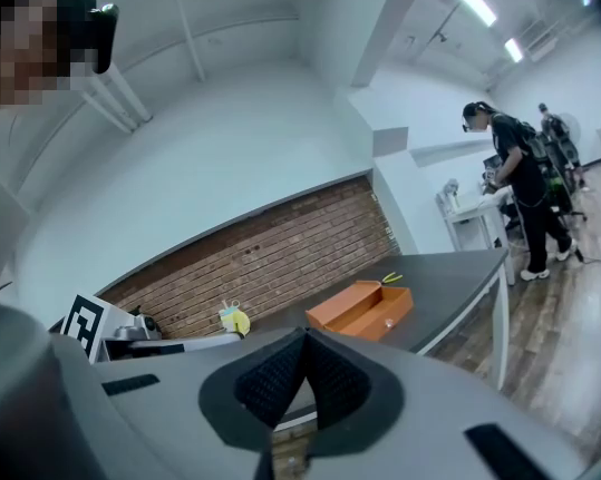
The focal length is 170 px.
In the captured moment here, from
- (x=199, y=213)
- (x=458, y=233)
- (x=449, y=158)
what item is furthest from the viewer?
(x=449, y=158)

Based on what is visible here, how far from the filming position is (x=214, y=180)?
1106 millimetres

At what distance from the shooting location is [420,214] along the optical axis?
1.158m

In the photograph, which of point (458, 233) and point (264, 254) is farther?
point (458, 233)

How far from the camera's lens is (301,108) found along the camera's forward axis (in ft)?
4.171

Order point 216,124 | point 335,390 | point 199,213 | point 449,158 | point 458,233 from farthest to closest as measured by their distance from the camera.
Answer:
point 449,158 > point 458,233 > point 216,124 > point 199,213 > point 335,390

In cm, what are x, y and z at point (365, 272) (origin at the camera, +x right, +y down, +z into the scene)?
(40.0, 19.8, 98.6)

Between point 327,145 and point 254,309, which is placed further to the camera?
point 327,145

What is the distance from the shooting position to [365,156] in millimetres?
1248

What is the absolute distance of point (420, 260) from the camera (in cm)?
70.9

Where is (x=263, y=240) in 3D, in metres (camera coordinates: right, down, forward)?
(-0.268, -0.001, 1.213)

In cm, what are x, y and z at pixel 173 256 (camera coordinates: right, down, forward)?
(-98.2, 11.8, 112.8)

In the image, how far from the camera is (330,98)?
1.332 m

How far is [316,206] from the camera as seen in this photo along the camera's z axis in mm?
1287

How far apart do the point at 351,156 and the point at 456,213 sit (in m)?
1.192

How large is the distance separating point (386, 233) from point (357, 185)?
471 mm

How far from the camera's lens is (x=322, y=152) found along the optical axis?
1223 millimetres

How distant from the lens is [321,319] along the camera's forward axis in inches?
18.37

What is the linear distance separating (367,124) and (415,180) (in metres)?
0.600

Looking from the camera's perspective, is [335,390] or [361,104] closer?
[335,390]

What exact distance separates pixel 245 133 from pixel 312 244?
101.8 cm

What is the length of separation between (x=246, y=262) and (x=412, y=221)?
4.184 ft

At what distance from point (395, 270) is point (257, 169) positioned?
1.088 m
